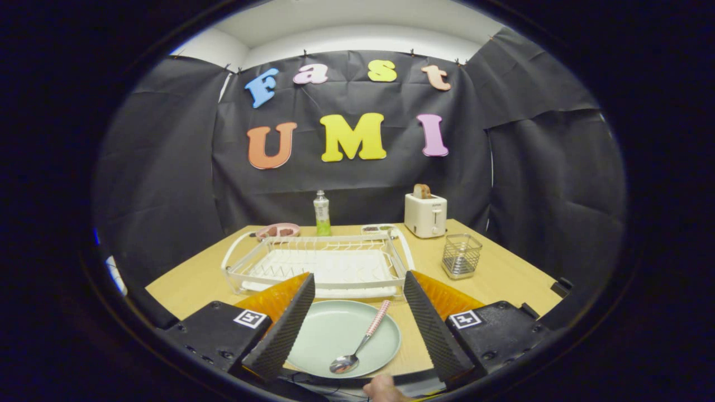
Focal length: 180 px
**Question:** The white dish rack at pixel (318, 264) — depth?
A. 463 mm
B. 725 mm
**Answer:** A

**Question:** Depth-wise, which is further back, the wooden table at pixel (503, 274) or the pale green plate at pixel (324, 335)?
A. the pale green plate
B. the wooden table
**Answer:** B

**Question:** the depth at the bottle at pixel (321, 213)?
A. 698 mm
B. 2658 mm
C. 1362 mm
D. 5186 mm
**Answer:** A

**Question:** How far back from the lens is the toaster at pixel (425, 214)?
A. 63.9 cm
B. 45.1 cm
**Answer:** A

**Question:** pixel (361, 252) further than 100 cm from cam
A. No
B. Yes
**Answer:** A

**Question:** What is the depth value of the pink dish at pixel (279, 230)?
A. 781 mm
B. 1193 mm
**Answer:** A

